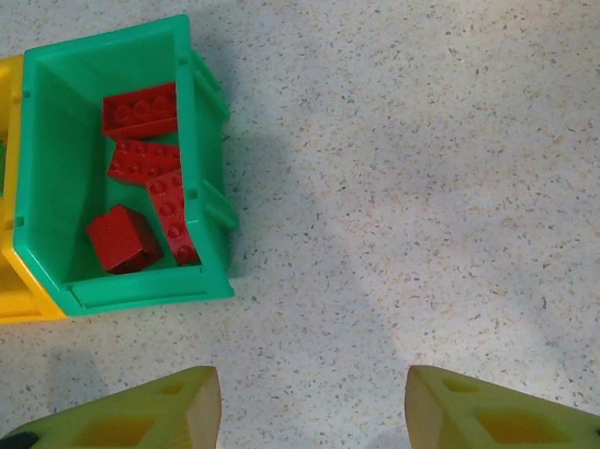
From the viewpoint of this shot, is point (82, 241) under 0.43 m away?
=> yes
Need depth of the red-filled green bin at (108, 42) from the camera. Report lengths in metres.
=> approximately 0.290 m
what depth is point (214, 168) at
Report lengths in metres.
=> approximately 0.305 m
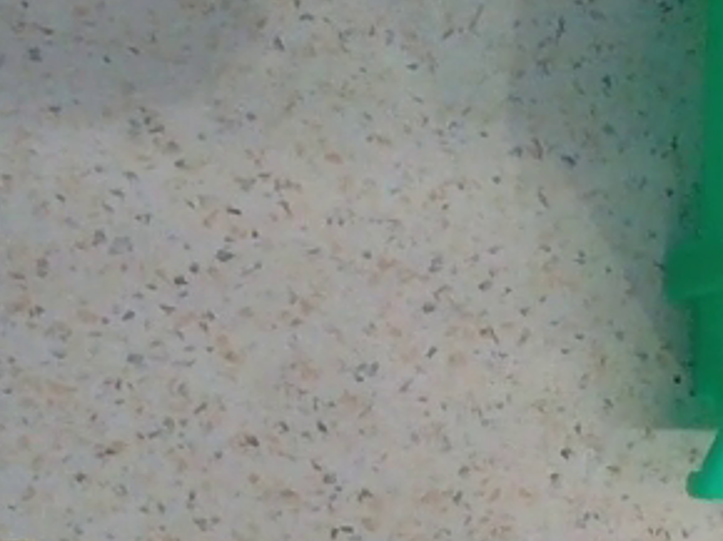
From the viewpoint of this shot, is point (155, 342) under 0.6 m away?
=> yes
Need depth of point (125, 115) from the camera. Report lengths in metres.
=> approximately 0.258 m
what depth is point (651, 3) at
Report lengths in metres.
=> approximately 0.268 m
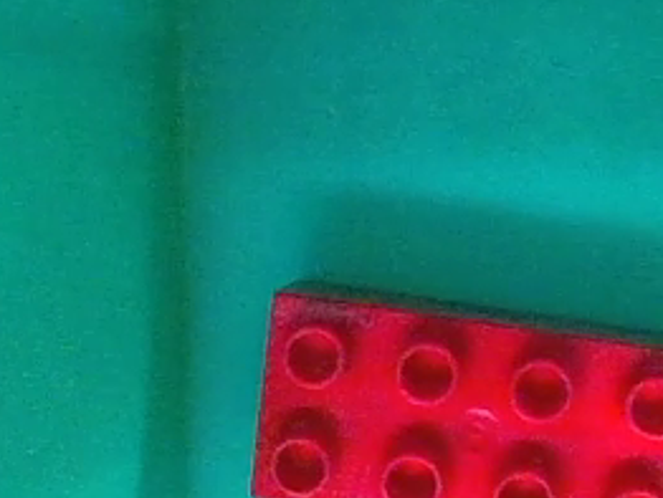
From the viewpoint of this shot, is point (368, 473) under 0.3 m away?
=> yes
Need depth of the red two-by-four brick at (484, 423) from the camera. Report lengths in metres.
=> approximately 0.138 m
what depth is point (418, 231) at
Report lengths in metres.
=> approximately 0.157 m
